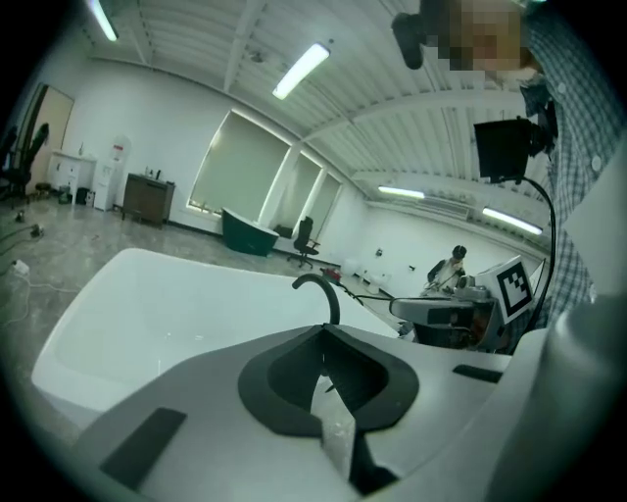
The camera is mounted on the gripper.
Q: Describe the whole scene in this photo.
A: A fisheye view shows a large white-walled room with a ribbed ceiling, strip lights and a shiny grey floor. A white bathtub is close to the camera with a dark curved spout beside it, and a dark green tub and office chairs are further back. One person in a checked shirt stands close by on the right with their face pixelated, and another person in a dark cap is in the background.
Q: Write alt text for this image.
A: Fisheye view from a gripper of a white bathtub in a bright workshop-like room with two people.
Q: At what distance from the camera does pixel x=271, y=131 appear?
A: roughly 284 cm
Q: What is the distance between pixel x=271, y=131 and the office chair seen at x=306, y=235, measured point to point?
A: roughly 268 cm
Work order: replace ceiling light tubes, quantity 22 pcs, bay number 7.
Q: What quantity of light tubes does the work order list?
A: The work order lists 22 pcs of ceiling light tubes.
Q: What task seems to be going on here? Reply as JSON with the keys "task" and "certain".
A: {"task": "using or testing a gripper device near a white bathtub", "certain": false}
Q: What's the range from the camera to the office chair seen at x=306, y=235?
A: roughly 381 cm
